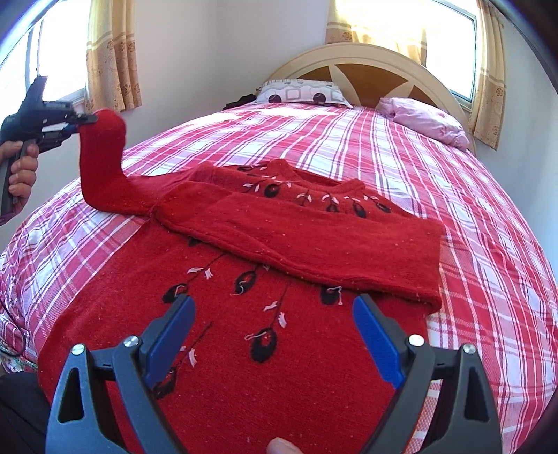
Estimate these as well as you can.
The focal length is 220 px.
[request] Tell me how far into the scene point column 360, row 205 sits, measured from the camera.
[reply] The camera is 29.5cm from point column 360, row 205.
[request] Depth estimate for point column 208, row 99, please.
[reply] Roughly 169.9cm.
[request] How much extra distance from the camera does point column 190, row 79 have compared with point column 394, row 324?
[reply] About 132.2cm.
